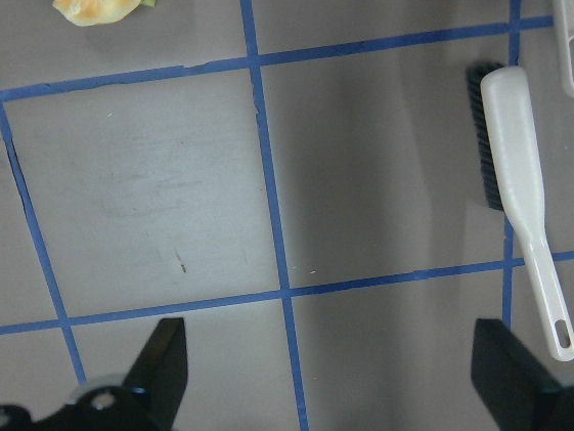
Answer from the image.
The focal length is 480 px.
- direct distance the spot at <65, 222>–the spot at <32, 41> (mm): 170
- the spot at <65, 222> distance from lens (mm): 480
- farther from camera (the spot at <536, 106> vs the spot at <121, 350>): spot at <121, 350>
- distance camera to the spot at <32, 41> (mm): 427
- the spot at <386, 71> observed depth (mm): 443
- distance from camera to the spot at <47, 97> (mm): 443
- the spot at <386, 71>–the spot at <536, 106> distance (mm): 152
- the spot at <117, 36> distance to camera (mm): 428
